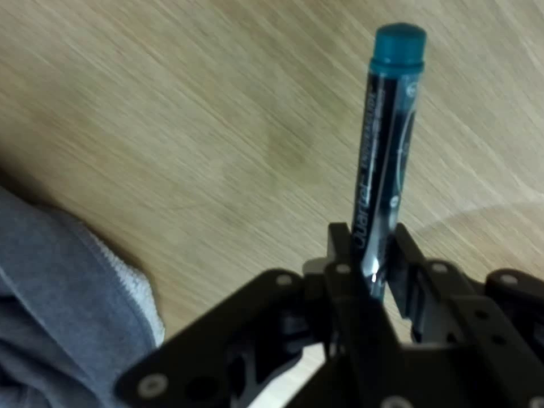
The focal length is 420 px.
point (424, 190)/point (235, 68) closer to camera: point (235, 68)
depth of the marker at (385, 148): 5.0 inches
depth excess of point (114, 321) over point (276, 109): 1.8 inches
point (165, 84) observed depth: 7.0 inches
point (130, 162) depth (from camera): 7.9 inches
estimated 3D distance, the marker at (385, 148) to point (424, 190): 3.2 inches
